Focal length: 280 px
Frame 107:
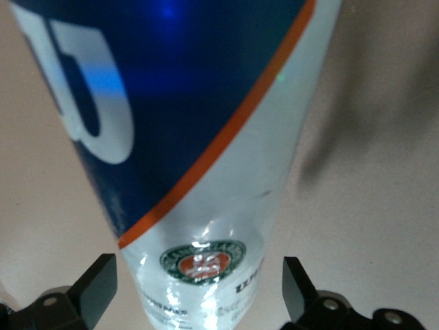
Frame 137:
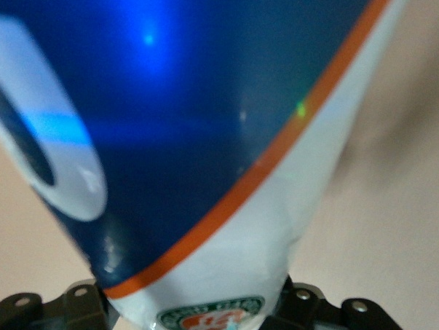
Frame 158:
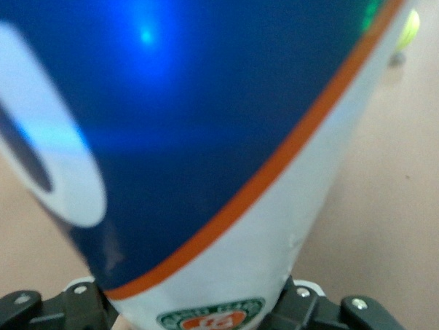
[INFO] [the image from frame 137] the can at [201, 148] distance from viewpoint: 0.128 m.
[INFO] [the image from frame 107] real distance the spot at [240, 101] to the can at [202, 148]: 0.012 m.
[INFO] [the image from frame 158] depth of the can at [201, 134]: 0.053 m.
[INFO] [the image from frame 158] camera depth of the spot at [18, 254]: 0.205 m.
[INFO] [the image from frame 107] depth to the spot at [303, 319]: 0.092 m.
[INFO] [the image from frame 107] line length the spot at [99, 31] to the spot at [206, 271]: 0.078 m.
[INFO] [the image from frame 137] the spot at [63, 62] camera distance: 0.123 m.
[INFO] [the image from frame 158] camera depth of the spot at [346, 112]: 0.177 m.
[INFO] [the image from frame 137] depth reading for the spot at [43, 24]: 0.117 m.
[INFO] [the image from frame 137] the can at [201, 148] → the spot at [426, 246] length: 0.141 m.
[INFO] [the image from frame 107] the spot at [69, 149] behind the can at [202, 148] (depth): 0.120 m.
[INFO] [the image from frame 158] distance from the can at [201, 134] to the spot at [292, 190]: 0.025 m.
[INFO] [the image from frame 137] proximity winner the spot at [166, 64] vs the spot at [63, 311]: The spot at [63, 311].
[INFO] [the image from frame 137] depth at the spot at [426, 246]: 0.160 m.
